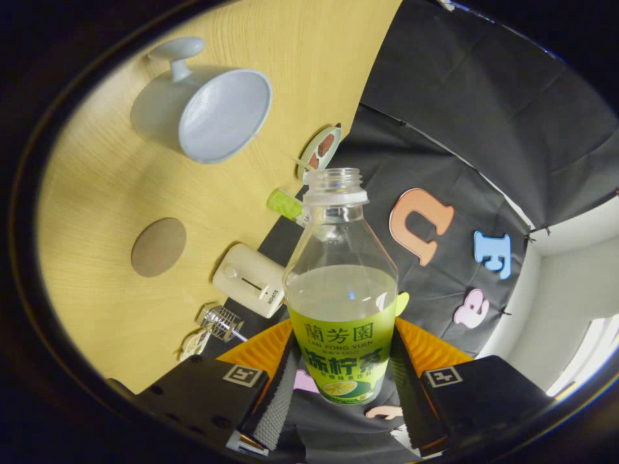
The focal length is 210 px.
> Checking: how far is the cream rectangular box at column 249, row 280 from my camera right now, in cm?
Relative to the camera, the cream rectangular box at column 249, row 280 sits at a depth of 44.1 cm.
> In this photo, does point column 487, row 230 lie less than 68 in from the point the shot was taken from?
Yes.
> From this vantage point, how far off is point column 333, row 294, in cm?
The camera is separated from point column 333, row 294 by 9.4 cm.
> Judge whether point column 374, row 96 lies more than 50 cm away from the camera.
Yes.
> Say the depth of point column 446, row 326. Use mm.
From the viewpoint of this photo, point column 446, row 326 is 728 mm away.
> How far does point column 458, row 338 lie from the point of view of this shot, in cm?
In this image, the depth of point column 458, row 338 is roughly 72.3 cm.
